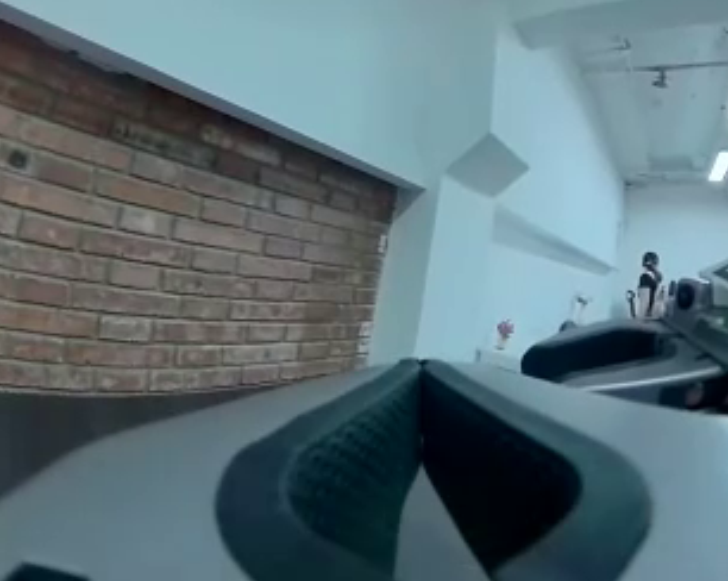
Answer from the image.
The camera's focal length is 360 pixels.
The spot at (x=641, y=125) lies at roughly 3.12 meters from the camera.
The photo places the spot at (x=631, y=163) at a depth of 4.11 meters.
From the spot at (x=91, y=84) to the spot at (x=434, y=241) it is 1.02 meters.
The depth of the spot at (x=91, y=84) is 0.57 meters.
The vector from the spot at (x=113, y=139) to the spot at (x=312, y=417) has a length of 0.81 meters.
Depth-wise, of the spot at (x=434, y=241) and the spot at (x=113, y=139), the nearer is the spot at (x=113, y=139).
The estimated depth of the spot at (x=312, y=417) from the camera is 0.09 meters.
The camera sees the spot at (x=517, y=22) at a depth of 1.02 meters.
